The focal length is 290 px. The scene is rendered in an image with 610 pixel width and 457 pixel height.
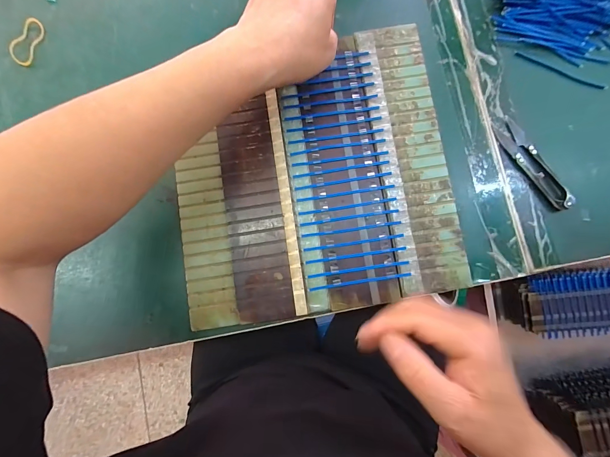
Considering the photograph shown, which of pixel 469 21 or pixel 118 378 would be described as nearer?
pixel 469 21

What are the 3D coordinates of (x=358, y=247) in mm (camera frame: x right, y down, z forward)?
(50, 18, 272)

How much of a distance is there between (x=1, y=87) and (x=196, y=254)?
27.6 cm

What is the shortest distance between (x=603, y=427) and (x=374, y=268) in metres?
0.487

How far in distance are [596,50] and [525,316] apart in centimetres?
38.4

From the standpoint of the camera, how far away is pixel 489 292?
495 millimetres

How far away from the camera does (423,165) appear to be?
0.279 metres

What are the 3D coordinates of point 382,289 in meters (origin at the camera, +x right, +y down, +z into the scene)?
(0.071, 0.056, 0.266)

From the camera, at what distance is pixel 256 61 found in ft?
0.644

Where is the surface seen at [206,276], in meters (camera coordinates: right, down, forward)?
(-0.092, 0.045, 0.272)

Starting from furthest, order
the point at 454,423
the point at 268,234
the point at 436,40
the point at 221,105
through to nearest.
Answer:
the point at 436,40, the point at 268,234, the point at 221,105, the point at 454,423

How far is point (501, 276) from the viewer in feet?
0.890

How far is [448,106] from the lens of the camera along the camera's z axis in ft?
0.951

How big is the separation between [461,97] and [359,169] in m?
0.130

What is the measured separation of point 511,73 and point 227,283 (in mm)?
354

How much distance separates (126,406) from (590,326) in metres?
1.228

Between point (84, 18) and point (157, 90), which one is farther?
point (84, 18)

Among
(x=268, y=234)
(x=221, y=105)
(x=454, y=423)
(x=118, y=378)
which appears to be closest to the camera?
(x=454, y=423)

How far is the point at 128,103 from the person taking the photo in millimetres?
172

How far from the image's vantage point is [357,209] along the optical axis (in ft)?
0.907

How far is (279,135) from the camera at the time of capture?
0.281 metres

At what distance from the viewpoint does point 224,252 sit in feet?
0.895

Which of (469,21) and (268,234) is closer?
(268,234)
